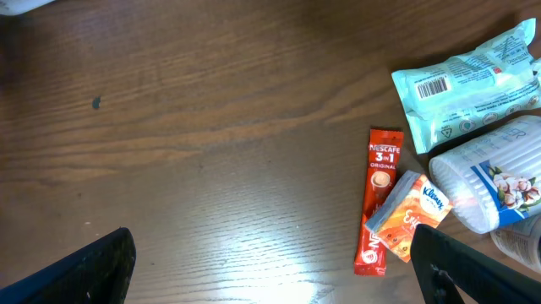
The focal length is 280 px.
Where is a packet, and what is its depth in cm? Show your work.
Location: (461, 93)
Opposite edges: (463, 54), (490, 123)
Apparent span = sqrt((490 - 463)^2 + (123 - 54)^2) = 74 px
Real span: about 7.0 cm
Distance = focal length * real span / apparent span = 280 * 7.0 / 74 = 26.5 cm
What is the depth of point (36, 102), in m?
0.326
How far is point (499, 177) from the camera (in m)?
0.211
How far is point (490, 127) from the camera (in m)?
0.266
